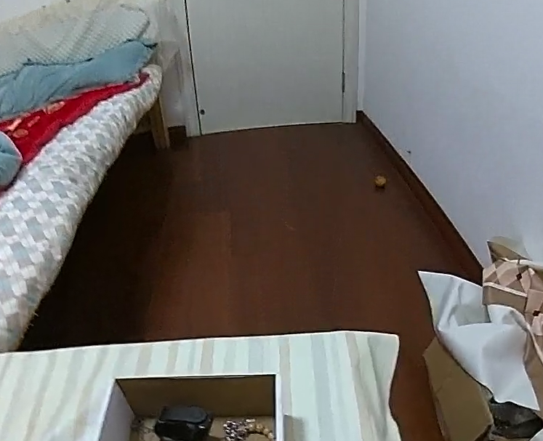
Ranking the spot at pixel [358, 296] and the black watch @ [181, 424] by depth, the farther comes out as the spot at pixel [358, 296].
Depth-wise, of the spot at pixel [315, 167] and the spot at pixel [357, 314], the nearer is the spot at pixel [357, 314].
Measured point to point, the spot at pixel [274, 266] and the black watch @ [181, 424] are 1.01 m apart.
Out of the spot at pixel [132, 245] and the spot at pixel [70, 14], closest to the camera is the spot at pixel [132, 245].
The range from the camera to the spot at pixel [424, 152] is 1.63 m.
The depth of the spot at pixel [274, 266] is 1.40 m.
